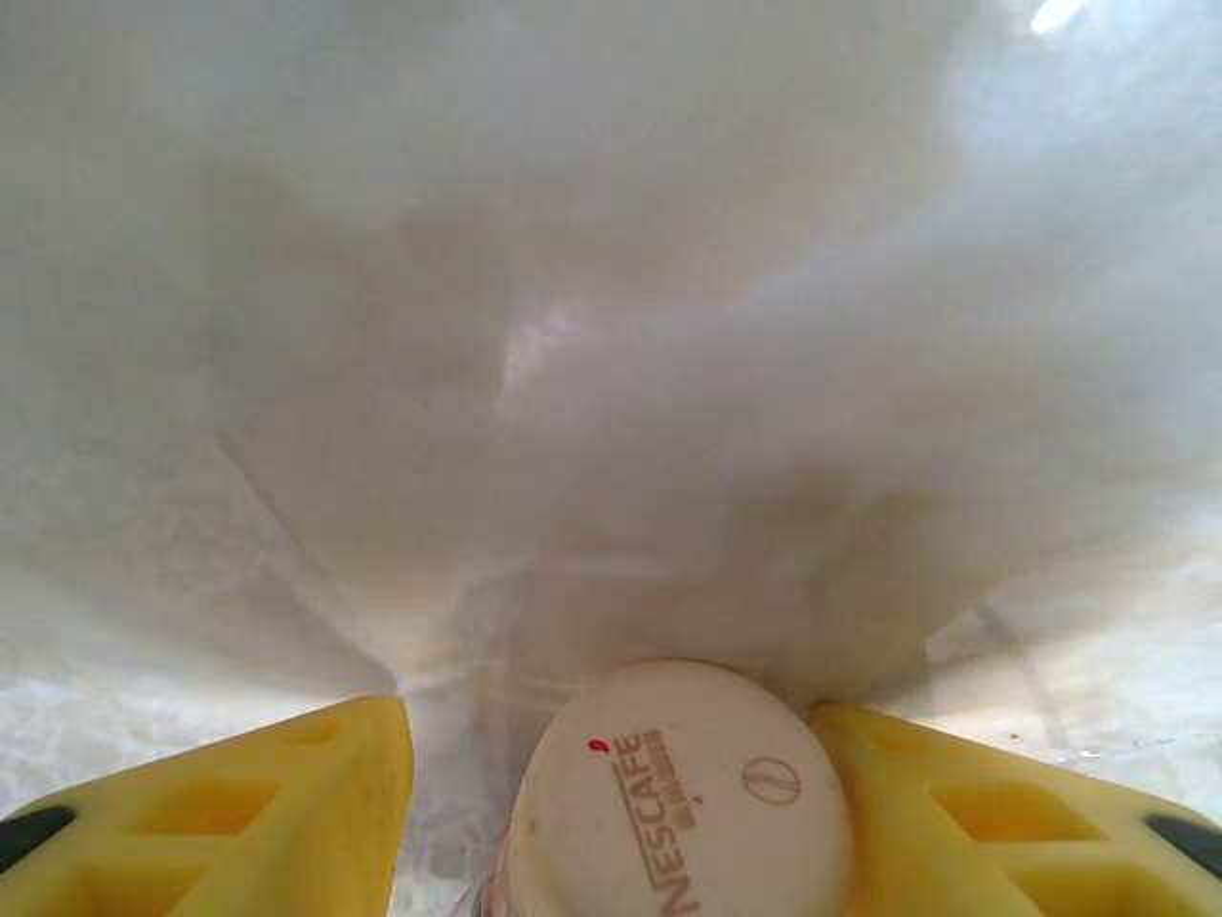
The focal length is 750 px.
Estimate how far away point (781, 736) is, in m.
0.07
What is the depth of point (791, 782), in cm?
7.0
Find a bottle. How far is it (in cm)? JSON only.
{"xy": [676, 797], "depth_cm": 6.8}
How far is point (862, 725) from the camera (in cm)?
8.2
